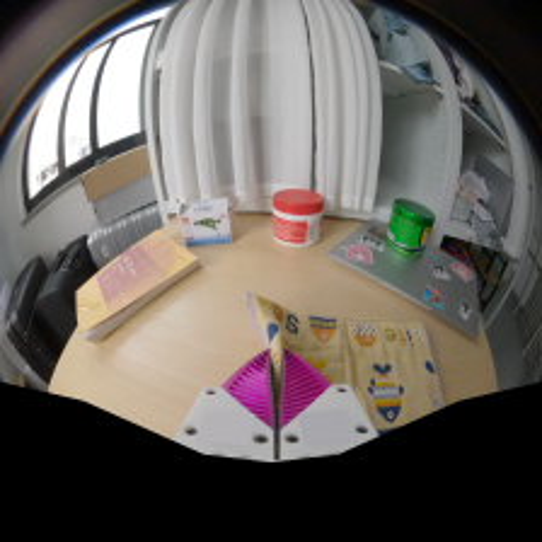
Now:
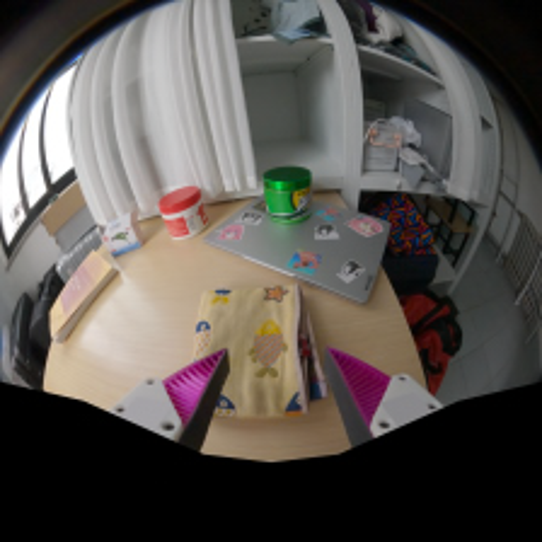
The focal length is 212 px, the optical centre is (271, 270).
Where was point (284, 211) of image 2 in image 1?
[409, 244]
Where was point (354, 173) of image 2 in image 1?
[444, 218]
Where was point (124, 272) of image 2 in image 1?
[210, 268]
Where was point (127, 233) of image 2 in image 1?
[218, 221]
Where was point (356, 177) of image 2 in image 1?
[444, 223]
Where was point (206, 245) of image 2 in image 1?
[327, 261]
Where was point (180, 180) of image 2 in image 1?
[289, 180]
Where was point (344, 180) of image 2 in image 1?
[436, 223]
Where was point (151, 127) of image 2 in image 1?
[270, 110]
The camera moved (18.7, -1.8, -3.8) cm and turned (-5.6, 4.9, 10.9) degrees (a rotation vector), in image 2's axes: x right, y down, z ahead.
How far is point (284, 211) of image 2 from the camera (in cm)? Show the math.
Match in image 1: (409, 244)
Lens distortion: too large to triangulate
Depth by eye: about 37.7 cm
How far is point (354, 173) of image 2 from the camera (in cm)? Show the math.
Match in image 1: (444, 218)
Lens distortion: too large to triangulate
Depth by eye: about 47.2 cm
